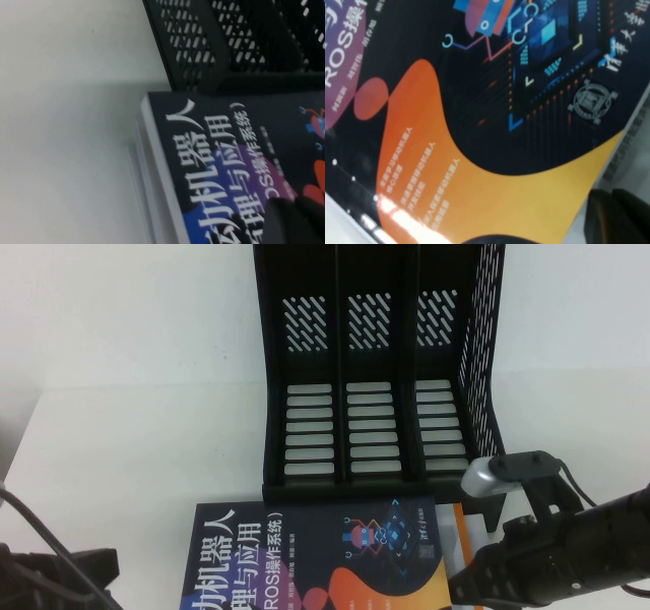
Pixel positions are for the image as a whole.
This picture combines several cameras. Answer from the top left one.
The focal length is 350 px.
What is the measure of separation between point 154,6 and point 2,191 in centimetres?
29.9

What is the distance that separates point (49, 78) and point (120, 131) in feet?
0.324

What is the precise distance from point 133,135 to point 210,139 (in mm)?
103

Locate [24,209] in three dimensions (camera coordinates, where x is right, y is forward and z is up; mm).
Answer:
(-119, 297, -76)

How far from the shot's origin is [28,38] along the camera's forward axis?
40.4 centimetres

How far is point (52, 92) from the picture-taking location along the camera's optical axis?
37.4cm

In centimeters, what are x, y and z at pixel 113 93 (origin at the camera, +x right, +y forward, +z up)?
(-5.7, 40.1, 3.3)

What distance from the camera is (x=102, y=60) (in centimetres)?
42.4

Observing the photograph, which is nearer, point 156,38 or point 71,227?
point 71,227

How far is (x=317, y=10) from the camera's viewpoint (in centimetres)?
51.3

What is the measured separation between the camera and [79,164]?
33.8cm

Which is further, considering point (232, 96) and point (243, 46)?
point (243, 46)

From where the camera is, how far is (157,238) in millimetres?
307

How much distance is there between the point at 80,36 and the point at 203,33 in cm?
15.9

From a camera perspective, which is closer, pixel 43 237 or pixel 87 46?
pixel 43 237

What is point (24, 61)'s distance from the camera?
0.385 metres

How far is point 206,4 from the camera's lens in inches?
14.47
